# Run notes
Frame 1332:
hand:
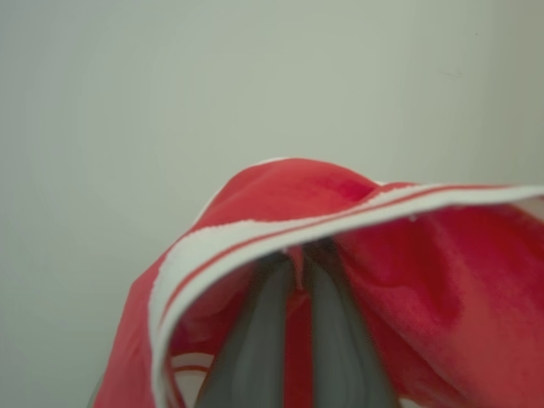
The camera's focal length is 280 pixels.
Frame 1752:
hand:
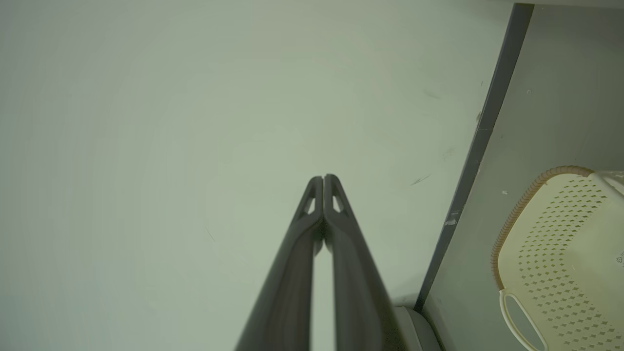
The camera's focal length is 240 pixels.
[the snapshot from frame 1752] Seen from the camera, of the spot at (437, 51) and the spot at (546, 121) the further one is the spot at (437, 51).
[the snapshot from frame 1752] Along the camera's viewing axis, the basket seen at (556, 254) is 0.41 metres out.
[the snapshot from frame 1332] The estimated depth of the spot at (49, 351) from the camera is 0.54 metres.
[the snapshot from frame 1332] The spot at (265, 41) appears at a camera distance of 0.44 metres.
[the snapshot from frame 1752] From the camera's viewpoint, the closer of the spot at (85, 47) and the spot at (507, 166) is the spot at (85, 47).
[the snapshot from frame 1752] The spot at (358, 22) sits 0.44 metres from the camera.
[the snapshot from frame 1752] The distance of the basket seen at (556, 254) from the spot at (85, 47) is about 0.89 metres.
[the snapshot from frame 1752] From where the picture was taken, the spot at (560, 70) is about 0.38 metres away.
